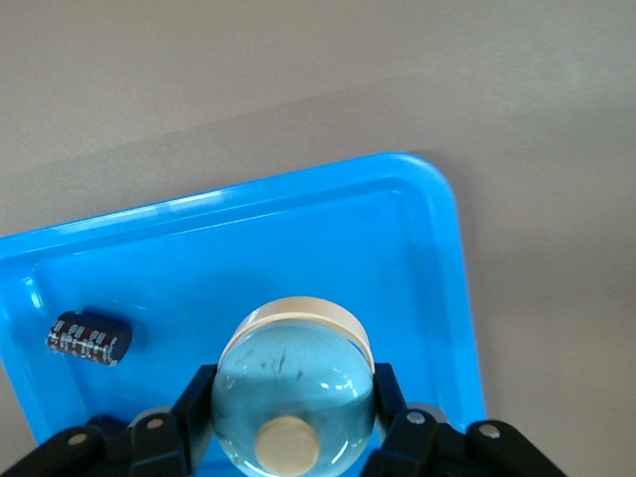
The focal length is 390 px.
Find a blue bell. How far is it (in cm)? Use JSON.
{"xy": [292, 394], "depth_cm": 11.8}
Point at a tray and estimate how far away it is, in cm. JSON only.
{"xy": [416, 298], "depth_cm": 25.8}
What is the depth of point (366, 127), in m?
0.240
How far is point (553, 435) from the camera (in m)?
0.274
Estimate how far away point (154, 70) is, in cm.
24.8
